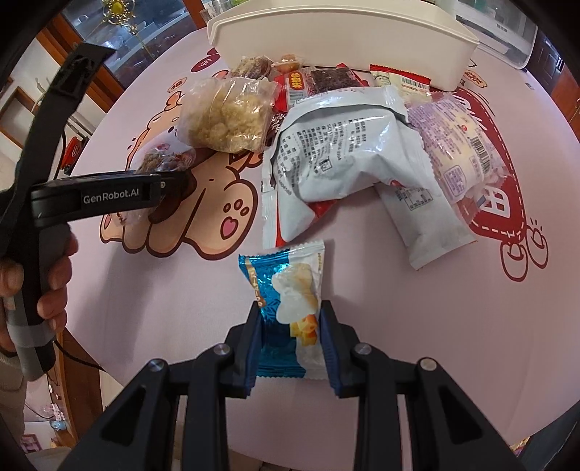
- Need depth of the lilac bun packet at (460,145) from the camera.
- 0.105 m.
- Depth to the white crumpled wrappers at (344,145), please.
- 0.094 m.
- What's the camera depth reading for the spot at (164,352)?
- 0.139 m.
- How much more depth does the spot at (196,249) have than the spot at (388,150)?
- 0.073 m.
